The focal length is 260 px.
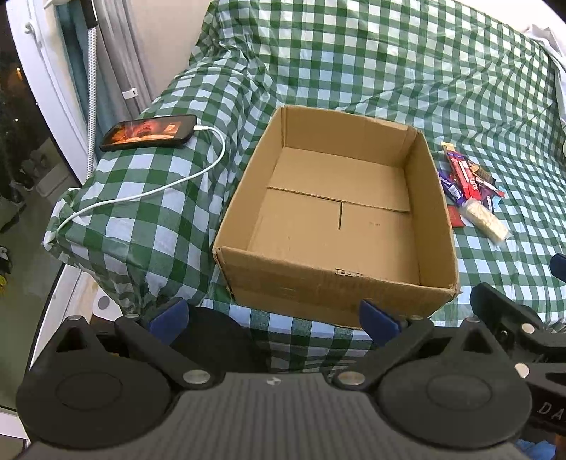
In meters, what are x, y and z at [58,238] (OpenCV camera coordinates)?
(-0.278, 0.002, 0.253)

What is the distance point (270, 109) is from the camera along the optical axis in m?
0.65

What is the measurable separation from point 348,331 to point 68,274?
1.07 metres

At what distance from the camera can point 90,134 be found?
57.6cm

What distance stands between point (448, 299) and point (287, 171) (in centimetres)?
36.1

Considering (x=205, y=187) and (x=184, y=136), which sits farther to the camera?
(x=205, y=187)

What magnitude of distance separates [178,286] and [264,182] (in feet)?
0.76

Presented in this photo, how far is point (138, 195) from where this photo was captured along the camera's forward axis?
0.28 m

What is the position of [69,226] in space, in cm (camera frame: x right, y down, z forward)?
(-25.0, -1.2, 24.8)

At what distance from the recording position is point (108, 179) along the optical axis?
0.986 feet

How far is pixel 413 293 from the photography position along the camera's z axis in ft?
0.81

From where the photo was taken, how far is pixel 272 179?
18.84 inches

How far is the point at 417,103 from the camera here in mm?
584

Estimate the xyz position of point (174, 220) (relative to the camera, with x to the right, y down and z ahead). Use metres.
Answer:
(-0.127, -0.020, 0.314)

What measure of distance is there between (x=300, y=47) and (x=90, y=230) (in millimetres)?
673

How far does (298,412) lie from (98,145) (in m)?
0.96

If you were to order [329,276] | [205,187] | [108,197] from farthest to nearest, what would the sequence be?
[205,187], [108,197], [329,276]

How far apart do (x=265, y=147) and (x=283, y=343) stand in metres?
0.31

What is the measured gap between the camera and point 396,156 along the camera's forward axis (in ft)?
1.57

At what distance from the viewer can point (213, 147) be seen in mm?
413

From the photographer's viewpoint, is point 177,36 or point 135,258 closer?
point 135,258

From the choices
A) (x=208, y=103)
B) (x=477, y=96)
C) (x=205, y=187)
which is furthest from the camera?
(x=477, y=96)
